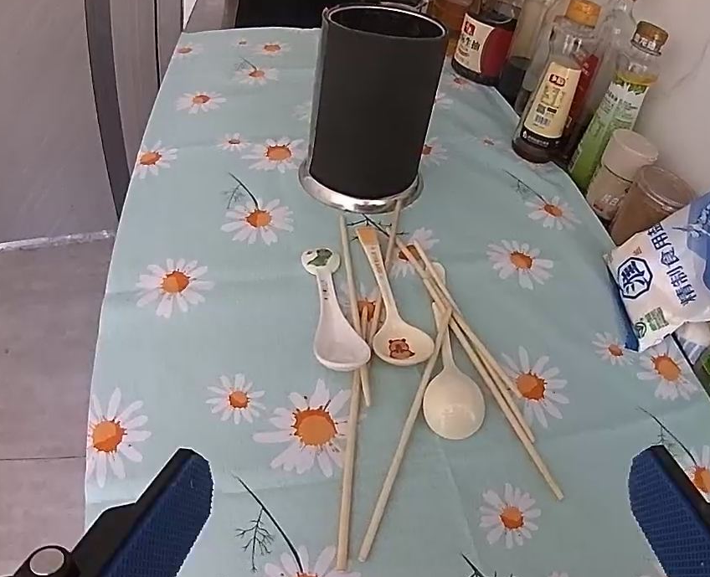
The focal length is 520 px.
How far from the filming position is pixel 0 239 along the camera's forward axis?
152.6 cm

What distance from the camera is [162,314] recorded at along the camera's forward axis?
1.200 ft

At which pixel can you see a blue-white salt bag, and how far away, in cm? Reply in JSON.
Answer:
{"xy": [690, 269], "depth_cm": 37.8}

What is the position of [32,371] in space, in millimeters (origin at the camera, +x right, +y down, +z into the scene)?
(-963, 227, 1299)

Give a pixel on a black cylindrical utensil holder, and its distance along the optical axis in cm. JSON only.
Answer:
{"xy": [377, 105], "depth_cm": 39.9}

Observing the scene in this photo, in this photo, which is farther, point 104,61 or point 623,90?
point 104,61

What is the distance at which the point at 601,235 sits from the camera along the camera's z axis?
483 mm

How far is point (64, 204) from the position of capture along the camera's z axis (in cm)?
151.0

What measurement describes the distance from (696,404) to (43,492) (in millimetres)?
1372

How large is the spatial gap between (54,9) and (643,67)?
136.5 cm

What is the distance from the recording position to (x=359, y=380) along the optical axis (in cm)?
34.4

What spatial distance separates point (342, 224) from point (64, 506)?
3.660 feet

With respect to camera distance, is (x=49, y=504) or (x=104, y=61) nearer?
(x=49, y=504)

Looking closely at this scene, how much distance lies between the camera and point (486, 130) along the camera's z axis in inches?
24.01

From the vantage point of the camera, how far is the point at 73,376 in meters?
1.309

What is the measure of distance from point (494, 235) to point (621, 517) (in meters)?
0.275

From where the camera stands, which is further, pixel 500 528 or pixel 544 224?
pixel 544 224

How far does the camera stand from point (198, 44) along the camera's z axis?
2.352ft

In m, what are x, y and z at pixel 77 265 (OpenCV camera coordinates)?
(-0.946, -0.083, 1.574)

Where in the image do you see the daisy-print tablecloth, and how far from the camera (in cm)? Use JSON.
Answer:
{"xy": [189, 335], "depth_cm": 35.6}
